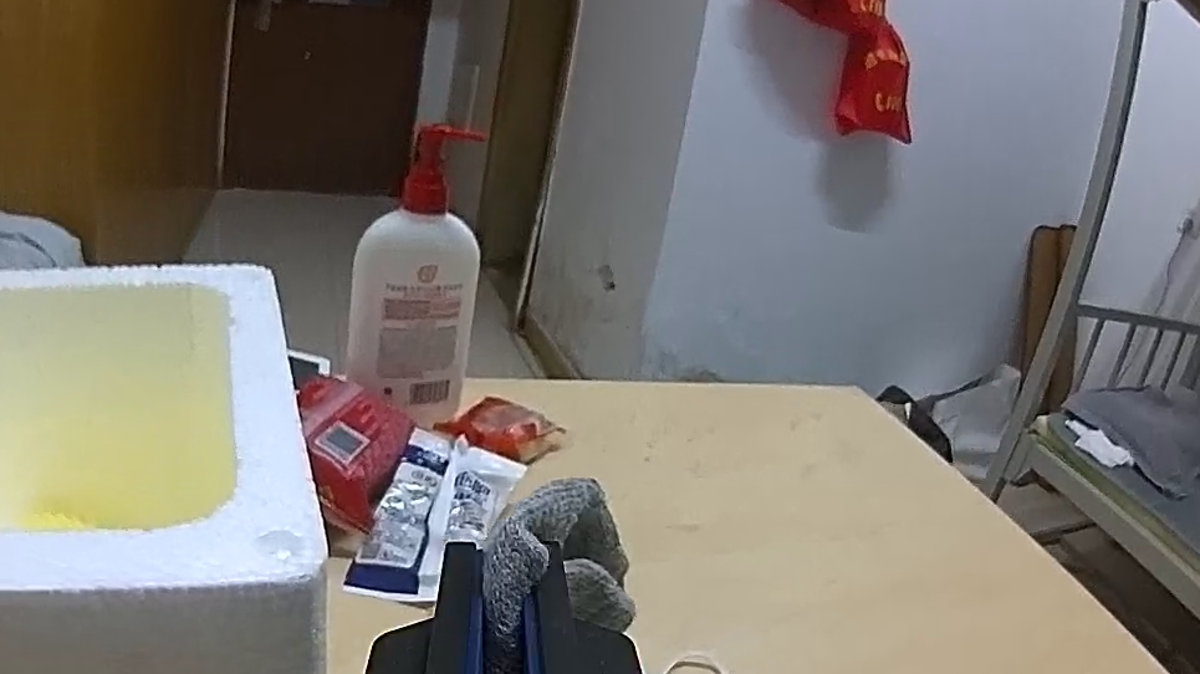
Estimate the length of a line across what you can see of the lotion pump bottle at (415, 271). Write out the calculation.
Actual size ≈ 7.9 cm
Opposite edges: (352, 263), (478, 280)
Apparent size = √((478 - 352)² + (280 - 263)²) = 127 px
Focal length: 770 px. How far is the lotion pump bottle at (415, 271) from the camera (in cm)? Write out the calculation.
Depth = focal length × actual size / apparent size = 770 × 7.9 / 127 = 47.9 cm
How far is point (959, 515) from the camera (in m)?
0.498
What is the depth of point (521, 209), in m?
3.022
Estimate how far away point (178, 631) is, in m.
0.135
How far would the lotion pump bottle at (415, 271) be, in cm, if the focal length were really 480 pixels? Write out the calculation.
Depth = focal length × actual size / apparent size = 480 × 7.9 / 127 = 29.9 cm
